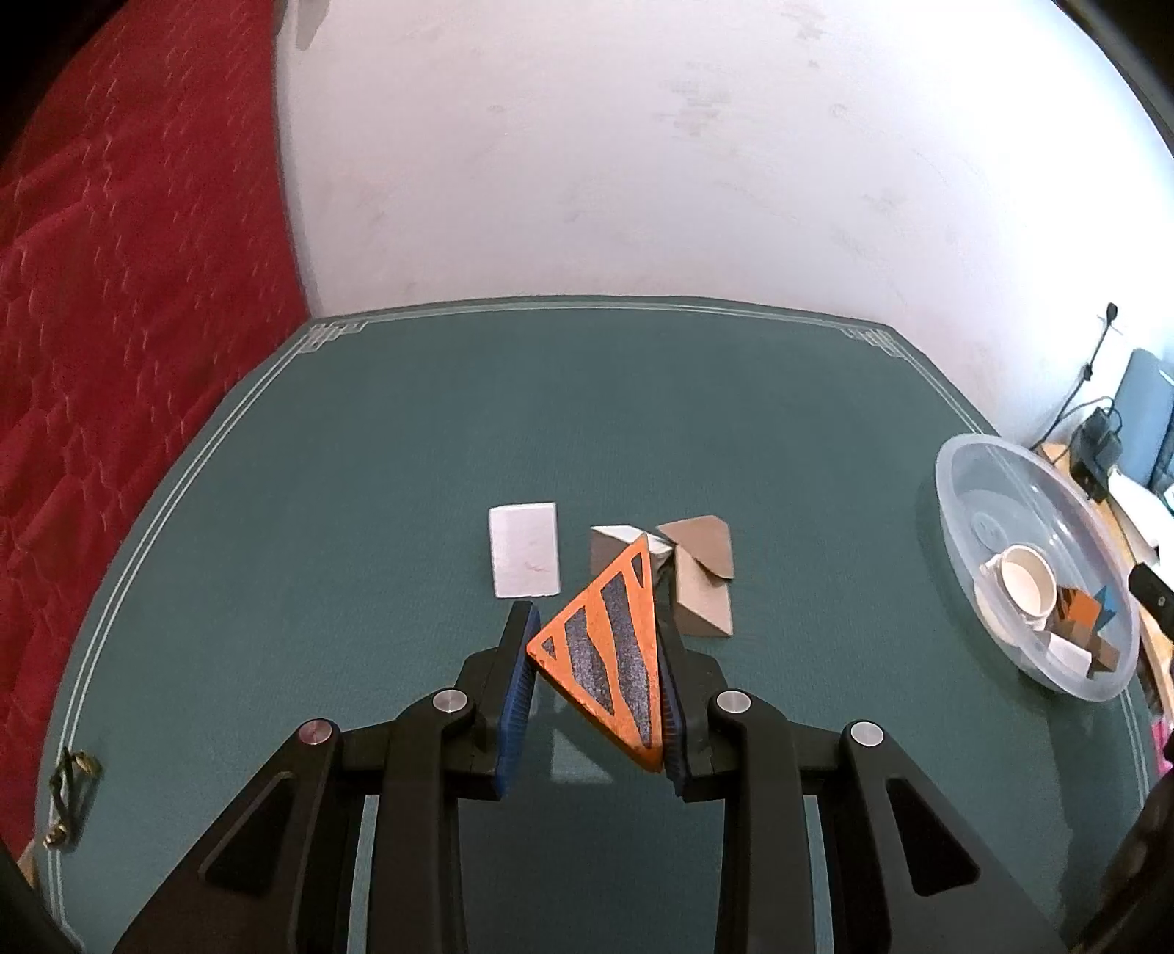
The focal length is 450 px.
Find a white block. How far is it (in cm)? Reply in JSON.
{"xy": [523, 531], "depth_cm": 20.1}
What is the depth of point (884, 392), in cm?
34.9
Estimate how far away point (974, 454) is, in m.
0.24
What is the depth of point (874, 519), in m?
0.23
